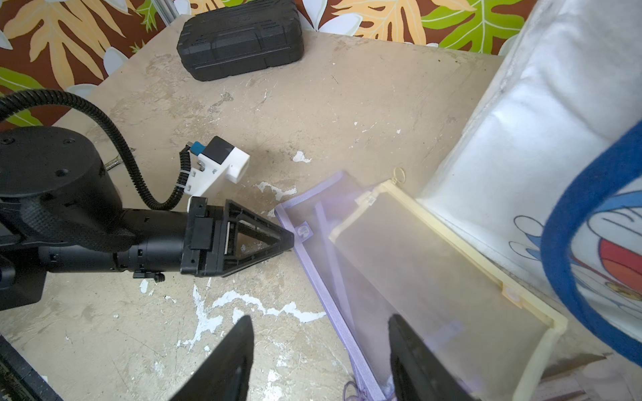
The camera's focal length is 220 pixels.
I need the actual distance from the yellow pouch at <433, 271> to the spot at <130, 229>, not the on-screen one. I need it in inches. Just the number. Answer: 12.3
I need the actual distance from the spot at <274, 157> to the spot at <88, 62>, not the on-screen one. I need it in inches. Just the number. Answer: 22.7
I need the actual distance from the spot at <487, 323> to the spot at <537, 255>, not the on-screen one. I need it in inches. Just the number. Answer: 3.2
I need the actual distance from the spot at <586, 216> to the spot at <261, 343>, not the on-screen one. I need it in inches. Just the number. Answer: 11.3
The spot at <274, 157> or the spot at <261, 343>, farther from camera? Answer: spot at <274, 157>
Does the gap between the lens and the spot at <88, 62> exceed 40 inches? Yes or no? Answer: No.
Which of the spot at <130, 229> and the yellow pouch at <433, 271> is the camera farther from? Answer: yellow pouch at <433, 271>
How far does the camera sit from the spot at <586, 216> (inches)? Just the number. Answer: 4.9
